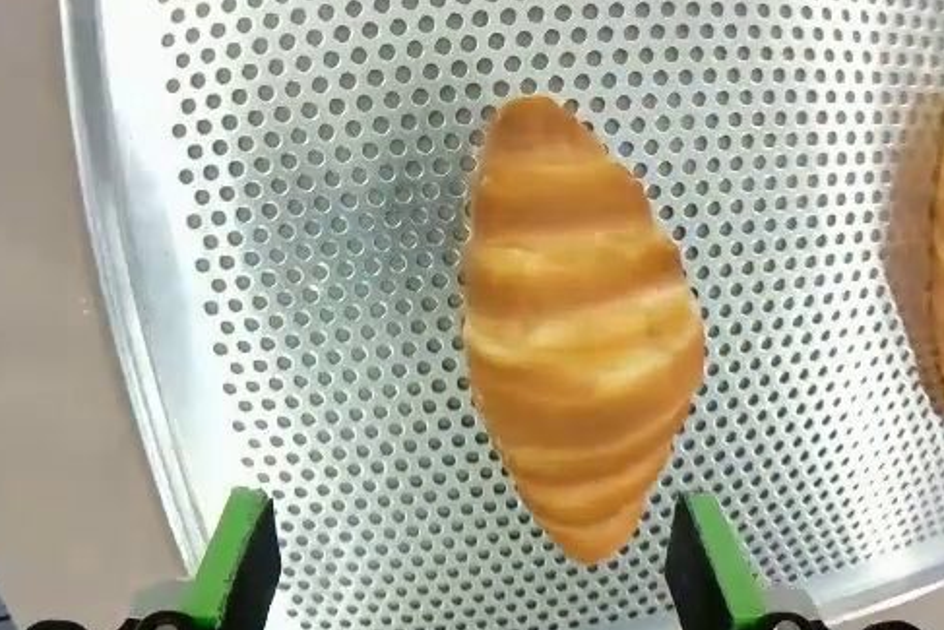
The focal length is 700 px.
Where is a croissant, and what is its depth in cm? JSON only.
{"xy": [580, 328], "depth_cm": 17.3}
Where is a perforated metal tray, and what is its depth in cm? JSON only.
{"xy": [301, 31], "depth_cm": 18.7}
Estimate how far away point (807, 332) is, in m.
0.228
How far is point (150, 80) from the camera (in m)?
0.188
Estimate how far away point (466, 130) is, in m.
0.200
